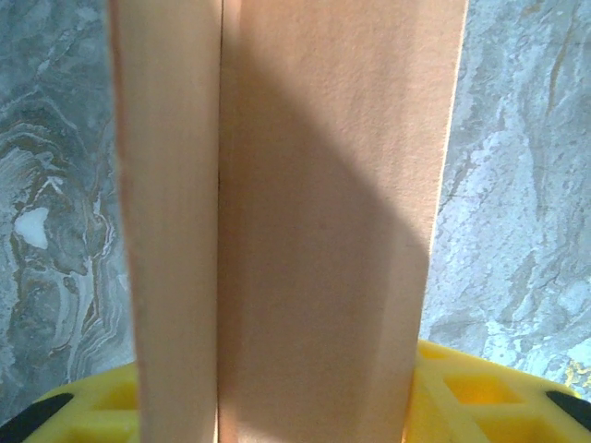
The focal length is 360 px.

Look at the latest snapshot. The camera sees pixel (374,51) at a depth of 62 millimeters.
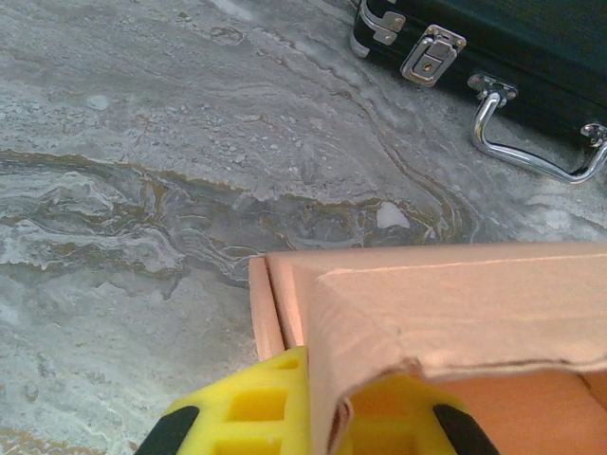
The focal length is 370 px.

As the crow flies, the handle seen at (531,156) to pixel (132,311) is 273 millimeters.
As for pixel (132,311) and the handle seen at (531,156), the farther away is the handle seen at (531,156).
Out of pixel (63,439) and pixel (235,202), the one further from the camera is pixel (235,202).
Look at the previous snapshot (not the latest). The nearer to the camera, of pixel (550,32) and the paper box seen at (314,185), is the paper box seen at (314,185).
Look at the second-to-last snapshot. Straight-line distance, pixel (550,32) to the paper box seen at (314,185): 144 millimeters.
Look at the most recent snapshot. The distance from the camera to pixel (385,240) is 221 millimeters.
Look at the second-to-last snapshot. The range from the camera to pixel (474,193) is 161 millimeters.
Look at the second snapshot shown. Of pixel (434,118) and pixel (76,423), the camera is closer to pixel (76,423).
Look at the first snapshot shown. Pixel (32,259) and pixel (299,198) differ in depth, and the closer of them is pixel (299,198).
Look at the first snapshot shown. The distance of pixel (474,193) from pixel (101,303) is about 191 millimeters.
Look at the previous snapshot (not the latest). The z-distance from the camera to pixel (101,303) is 187 millimeters.
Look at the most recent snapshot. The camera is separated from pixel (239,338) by 180 millimeters.
